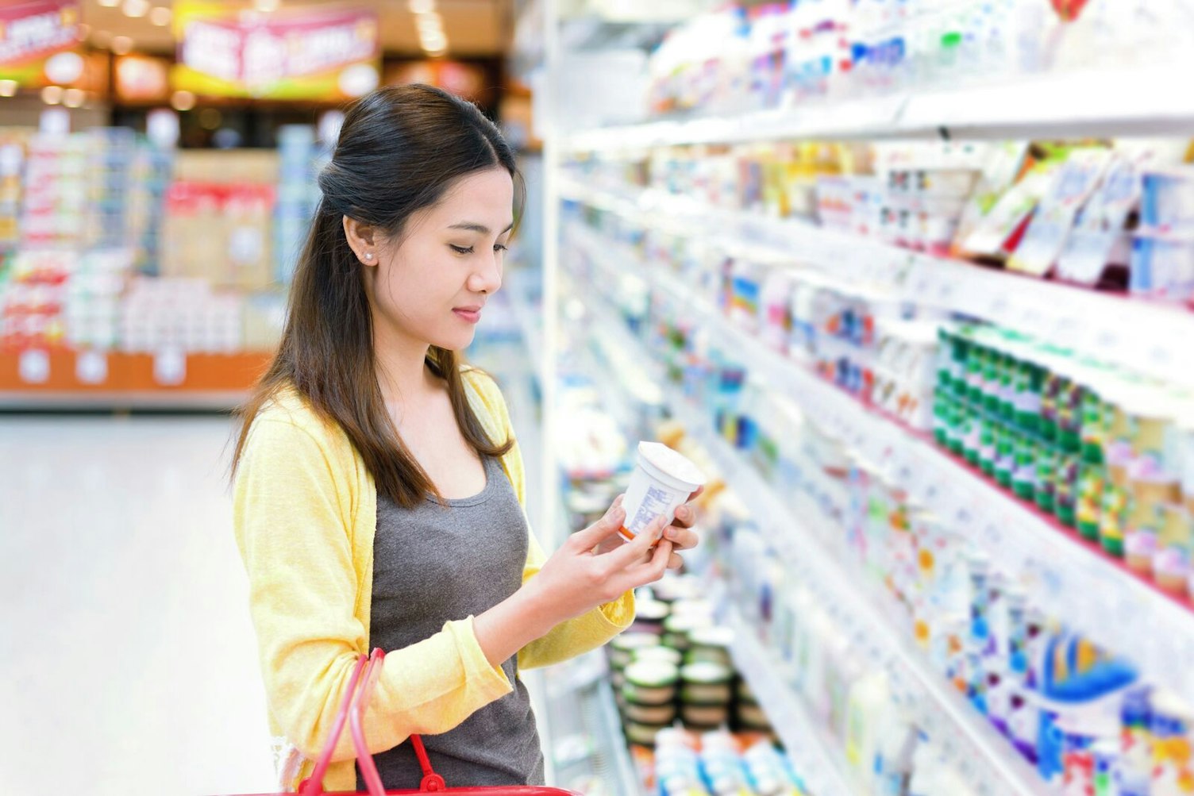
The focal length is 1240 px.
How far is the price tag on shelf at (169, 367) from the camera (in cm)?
839.8
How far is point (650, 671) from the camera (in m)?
3.051
